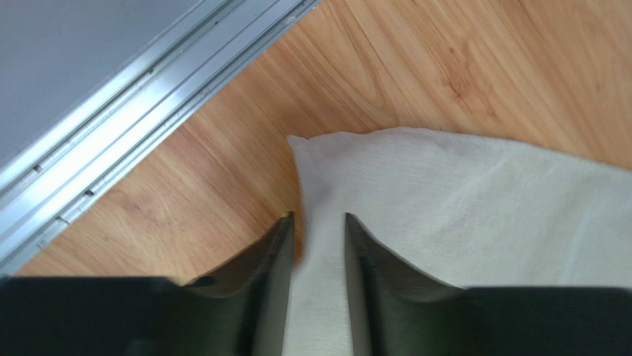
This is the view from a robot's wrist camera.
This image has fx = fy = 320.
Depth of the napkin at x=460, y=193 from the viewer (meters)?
0.248

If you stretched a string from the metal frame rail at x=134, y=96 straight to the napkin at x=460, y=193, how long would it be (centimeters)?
24.9

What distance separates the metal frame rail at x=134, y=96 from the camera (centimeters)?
22.1

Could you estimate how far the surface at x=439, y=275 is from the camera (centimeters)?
25.1

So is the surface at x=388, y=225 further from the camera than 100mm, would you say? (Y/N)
Y

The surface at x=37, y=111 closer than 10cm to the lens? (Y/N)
N

